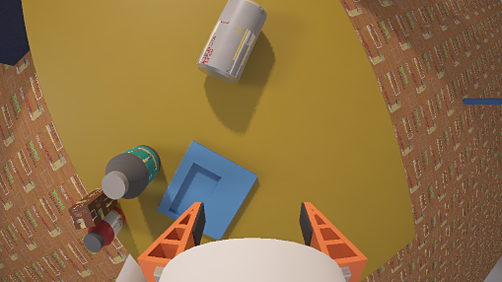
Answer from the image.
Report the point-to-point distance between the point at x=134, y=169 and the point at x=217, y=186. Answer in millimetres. About 146 millimeters
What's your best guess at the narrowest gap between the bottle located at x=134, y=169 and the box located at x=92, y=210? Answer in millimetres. About 42 millimeters
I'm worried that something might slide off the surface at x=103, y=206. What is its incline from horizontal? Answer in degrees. About 90°
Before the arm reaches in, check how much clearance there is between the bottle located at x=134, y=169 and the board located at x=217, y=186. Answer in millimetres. About 25 millimeters
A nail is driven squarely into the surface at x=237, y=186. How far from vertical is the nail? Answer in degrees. About 0°
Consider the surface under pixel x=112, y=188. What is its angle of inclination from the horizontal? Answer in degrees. About 0°
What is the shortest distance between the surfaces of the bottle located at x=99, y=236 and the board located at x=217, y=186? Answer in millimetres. About 67 millimeters
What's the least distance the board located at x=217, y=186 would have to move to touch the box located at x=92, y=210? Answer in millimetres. About 72 millimeters
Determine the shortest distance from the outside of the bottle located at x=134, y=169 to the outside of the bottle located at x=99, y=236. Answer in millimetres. About 69 millimeters
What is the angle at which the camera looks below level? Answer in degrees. About 78°
